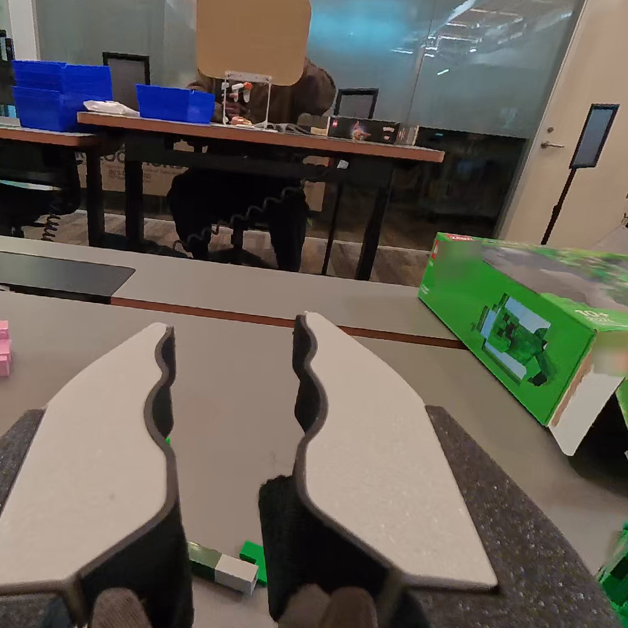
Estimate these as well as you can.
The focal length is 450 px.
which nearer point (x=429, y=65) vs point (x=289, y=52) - Point (x=289, y=52)
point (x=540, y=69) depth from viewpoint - 3.75m
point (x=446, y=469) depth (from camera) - 0.08m
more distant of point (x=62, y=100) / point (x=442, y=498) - Point (x=62, y=100)
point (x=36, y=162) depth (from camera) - 1.54m
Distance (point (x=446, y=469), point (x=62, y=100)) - 1.87m
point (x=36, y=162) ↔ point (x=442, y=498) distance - 1.87m
